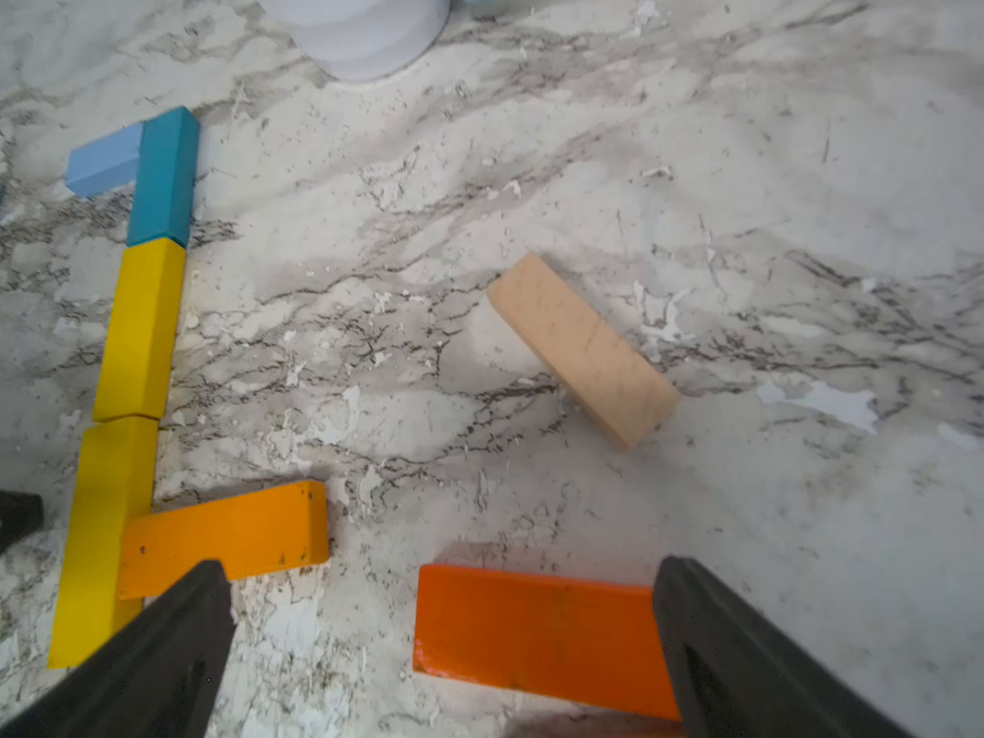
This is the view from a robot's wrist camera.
- How about the yellow block seen at (133, 367), does it exceed 3 inches across? Reply YES or NO.
- NO
- Let me know whether the teal block seen at (169, 139) exceeds 2.8 inches in width. Reply YES or NO.
- NO
- narrower than 1.8 inches, the light-blue block seen at (106, 161)? Reply YES or NO.
- YES
- How far from the camera would you say the orange block seen at (548, 635) is? I need it in inches. A rough figure will do.
- approx. 5 inches
